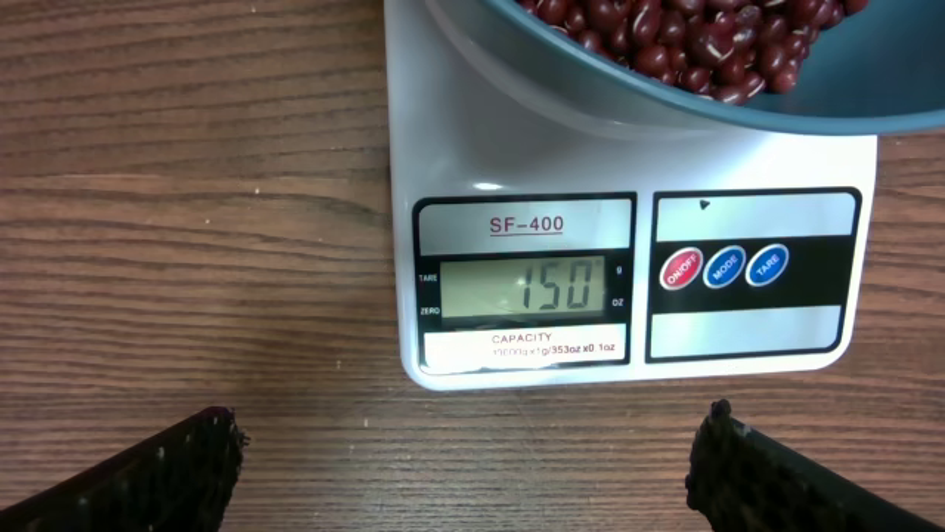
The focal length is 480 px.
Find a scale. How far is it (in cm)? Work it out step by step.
Location: (620, 170)
Edge pixels: (393, 196), (873, 179)
Apparent span = sqrt((873 - 393)**2 + (196 - 179)**2) = 480 px
Physical span ~ 15.3 cm
Depth = focal length * physical span / apparent span = 480 * 15.3 / 480 = 15.3 cm
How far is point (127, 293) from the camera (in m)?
0.16
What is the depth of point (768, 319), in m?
0.16
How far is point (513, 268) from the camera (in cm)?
14.9
